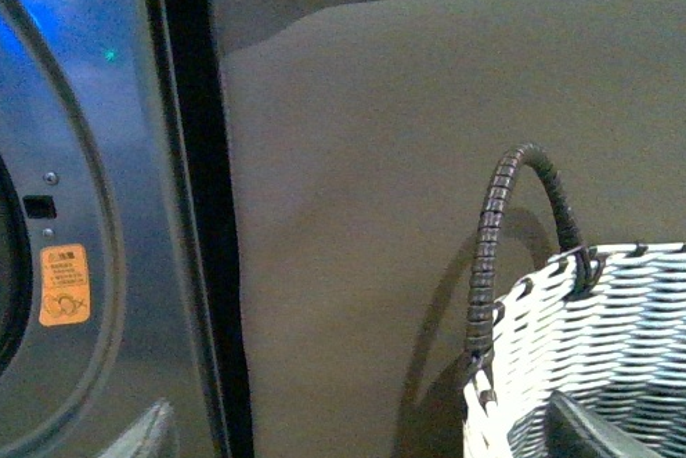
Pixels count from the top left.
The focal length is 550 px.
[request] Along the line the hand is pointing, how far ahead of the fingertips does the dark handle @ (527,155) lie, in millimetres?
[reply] Estimated 193mm.
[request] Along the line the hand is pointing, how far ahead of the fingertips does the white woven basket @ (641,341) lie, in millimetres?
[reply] Estimated 241mm.
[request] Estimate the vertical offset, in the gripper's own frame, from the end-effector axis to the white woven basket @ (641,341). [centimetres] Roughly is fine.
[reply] It's 16cm down.
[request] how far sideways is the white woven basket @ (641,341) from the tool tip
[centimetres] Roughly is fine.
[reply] Just about 23cm right.
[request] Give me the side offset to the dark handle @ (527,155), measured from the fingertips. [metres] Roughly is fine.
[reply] Probably 0.10m right.
